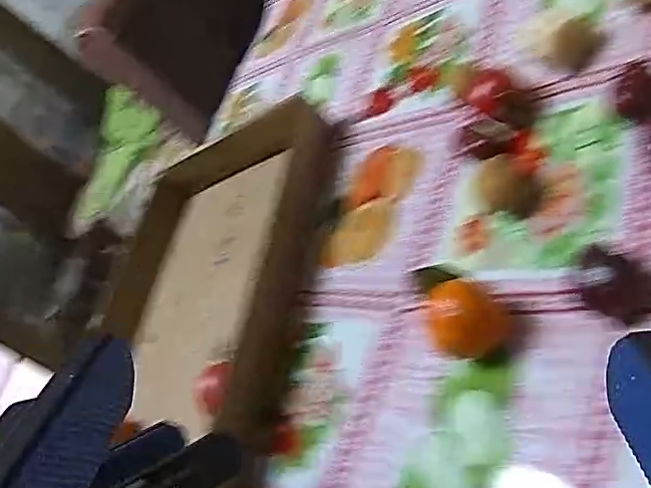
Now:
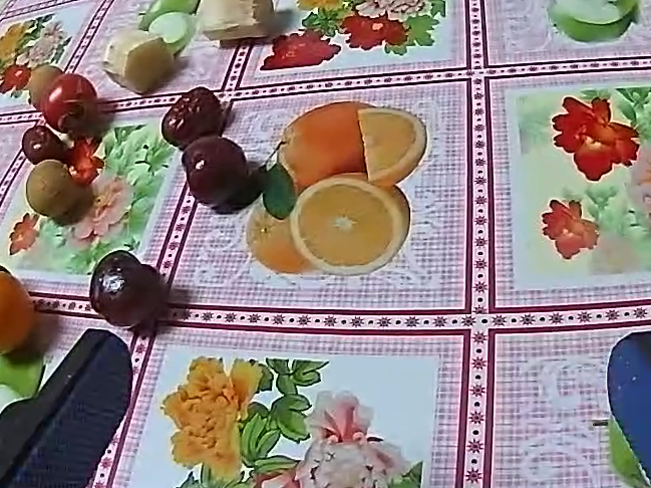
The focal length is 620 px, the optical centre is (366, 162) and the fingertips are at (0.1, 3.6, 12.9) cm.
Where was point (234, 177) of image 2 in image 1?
out of view
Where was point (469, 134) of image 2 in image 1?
out of view
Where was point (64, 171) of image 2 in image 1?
[512, 164]
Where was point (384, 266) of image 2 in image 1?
out of view
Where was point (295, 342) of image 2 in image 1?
out of view
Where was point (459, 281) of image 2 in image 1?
out of view
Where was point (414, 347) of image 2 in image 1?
out of view
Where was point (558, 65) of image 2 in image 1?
out of view
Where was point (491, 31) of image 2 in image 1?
out of view
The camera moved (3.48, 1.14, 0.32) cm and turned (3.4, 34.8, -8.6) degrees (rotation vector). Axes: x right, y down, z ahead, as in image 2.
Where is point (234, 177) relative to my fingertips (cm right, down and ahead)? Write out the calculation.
In image 1: out of view, so can't triangulate
Depth ≈ 24.4 cm
Right of the camera = (x - centre x) × depth / focal length = (234 - 366) × 24.4 / 620 = -5.2 cm
Down from the camera = (y - centre y) × depth / focal length = (177 - 162) × 24.4 / 620 = 0.6 cm
Offset = (right, down, depth) - fingertips = (-5.2, 0.6, 24.4) - (0.1, 3.6, 12.9) = (-5.3, -3.0, 11.5) cm
Between the fingers? no
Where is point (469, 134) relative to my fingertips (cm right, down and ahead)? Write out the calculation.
In image 1: out of view, so can't triangulate
Depth ≈ 25.0 cm
Right of the camera = (x - centre x) × depth / focal length = (469 - 366) × 25.0 / 620 = 4.2 cm
Down from the camera = (y - centre y) × depth / focal length = (134 - 162) × 25.0 / 620 = -1.1 cm
Offset = (right, down, depth) - fingertips = (4.2, -1.1, 25.0) - (0.1, 3.6, 12.9) = (4.1, -4.7, 12.1) cm
Between the fingers? no
